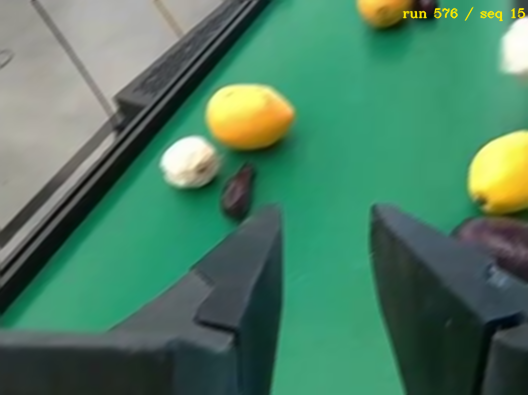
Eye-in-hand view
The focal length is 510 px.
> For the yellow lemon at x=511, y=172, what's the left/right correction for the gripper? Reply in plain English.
The left-right offset of the yellow lemon at x=511, y=172 with respect to the end effector is 14.1 cm right.
